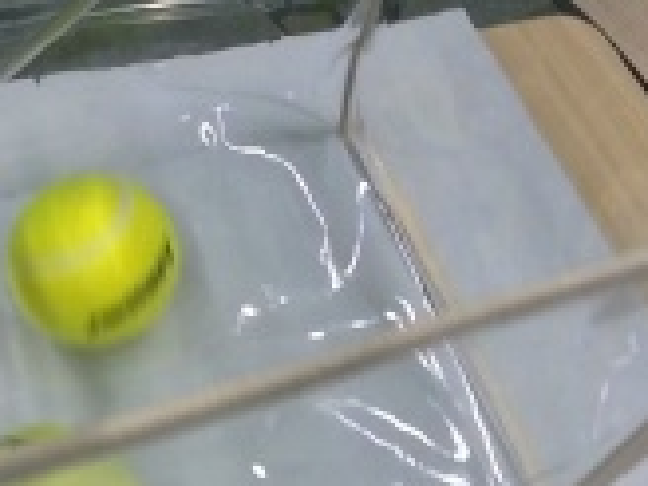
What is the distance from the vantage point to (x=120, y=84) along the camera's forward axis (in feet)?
1.385

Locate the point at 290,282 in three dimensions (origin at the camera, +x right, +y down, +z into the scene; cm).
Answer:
(-1.6, 1.7, 38.5)

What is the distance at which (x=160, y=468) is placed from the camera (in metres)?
0.333

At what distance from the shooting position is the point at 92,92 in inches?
16.39

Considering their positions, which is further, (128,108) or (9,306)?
(128,108)

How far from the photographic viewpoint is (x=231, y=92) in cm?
43.2

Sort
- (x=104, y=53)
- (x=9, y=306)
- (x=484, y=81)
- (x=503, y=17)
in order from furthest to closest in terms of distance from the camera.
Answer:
(x=503, y=17) → (x=484, y=81) → (x=104, y=53) → (x=9, y=306)

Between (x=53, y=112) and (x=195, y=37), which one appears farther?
(x=195, y=37)

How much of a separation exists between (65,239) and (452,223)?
0.616 feet

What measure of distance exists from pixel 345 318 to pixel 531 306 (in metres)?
0.230

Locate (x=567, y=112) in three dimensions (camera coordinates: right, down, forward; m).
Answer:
(0.134, -0.073, 0.485)

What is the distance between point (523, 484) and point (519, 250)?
111 millimetres

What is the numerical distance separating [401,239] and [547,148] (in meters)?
0.107

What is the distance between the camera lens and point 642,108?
0.504 metres

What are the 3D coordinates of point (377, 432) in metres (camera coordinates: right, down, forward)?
(0.021, 0.076, 0.357)

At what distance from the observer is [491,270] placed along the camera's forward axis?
1.335 feet

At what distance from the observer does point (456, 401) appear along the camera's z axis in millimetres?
371

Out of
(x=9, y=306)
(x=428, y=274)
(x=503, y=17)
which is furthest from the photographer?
(x=503, y=17)

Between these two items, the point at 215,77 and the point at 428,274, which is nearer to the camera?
the point at 428,274

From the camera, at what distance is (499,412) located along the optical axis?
0.366m

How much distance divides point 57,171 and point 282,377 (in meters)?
0.288

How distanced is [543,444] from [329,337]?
3.80 inches

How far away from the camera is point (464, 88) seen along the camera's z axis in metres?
0.465
